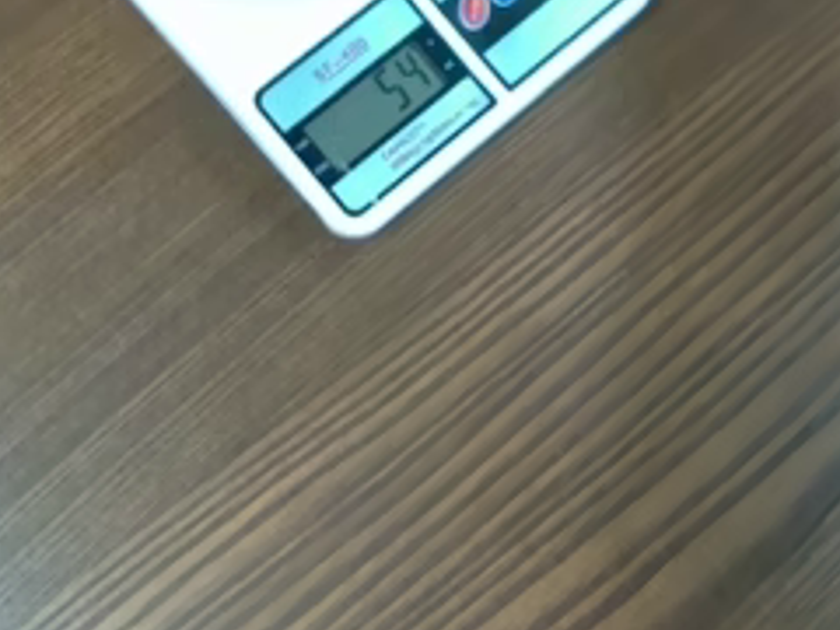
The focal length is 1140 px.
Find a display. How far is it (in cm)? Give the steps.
Pixel: (400, 82)
Endpoints: (319, 151), (431, 62)
Apparent size = √((431 − 319)² + (151 − 62)²) = 143 px
Physical size ≈ 5.1 cm
Distance = focal length × physical size ÷ apparent size = 1140 × 5.1 ÷ 143 = 40.7 cm
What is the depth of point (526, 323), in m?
0.400
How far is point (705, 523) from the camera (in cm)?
38.9
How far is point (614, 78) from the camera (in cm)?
42.0
